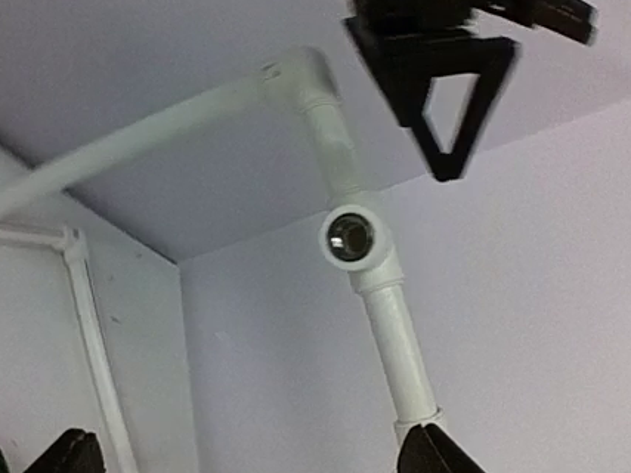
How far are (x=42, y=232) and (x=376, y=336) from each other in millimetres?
444

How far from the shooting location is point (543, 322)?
2.248ft

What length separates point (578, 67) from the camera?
2.119 feet

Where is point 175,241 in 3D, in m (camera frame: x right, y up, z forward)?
(-0.240, -0.010, 0.850)

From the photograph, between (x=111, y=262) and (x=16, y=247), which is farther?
(x=111, y=262)

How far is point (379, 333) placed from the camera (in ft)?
0.956

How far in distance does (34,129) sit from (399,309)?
1.583 feet

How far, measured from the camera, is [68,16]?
1.353ft

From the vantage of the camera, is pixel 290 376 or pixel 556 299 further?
pixel 290 376

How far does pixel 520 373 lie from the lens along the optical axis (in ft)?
2.198

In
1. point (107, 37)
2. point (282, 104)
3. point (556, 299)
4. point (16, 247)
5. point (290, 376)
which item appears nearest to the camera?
point (282, 104)

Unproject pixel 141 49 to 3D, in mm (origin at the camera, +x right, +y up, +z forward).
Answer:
(-177, 191, 474)

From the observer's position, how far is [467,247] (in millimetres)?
764

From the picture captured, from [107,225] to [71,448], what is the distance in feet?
2.216

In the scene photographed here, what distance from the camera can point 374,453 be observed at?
0.692 meters

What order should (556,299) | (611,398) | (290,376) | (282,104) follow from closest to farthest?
(282,104)
(611,398)
(556,299)
(290,376)

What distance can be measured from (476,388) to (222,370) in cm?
40.4

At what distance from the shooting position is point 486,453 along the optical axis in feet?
2.112

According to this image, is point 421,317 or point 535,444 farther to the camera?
point 421,317

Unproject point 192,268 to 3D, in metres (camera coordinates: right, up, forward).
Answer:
(-0.222, -0.059, 0.906)

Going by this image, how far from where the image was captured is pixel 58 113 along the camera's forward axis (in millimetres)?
520

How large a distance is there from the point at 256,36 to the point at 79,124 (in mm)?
238

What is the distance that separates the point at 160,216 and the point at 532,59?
1.953ft
